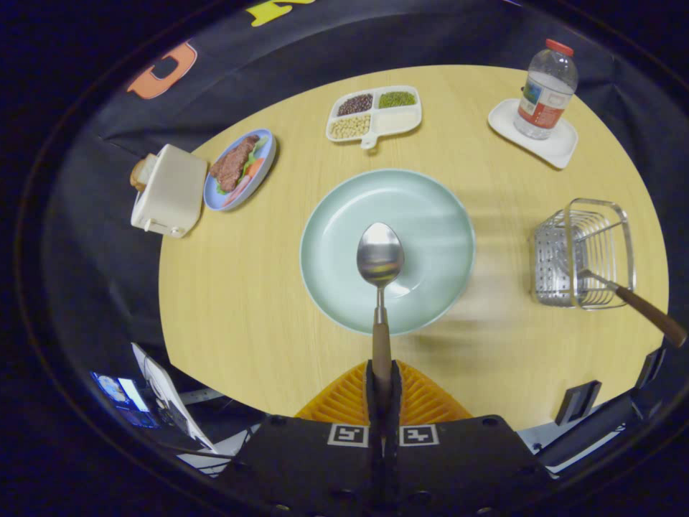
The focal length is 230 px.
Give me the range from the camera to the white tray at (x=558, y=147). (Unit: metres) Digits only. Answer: 0.187
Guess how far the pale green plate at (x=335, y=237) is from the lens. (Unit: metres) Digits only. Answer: 0.294
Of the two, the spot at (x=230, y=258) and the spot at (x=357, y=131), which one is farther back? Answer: spot at (x=230, y=258)
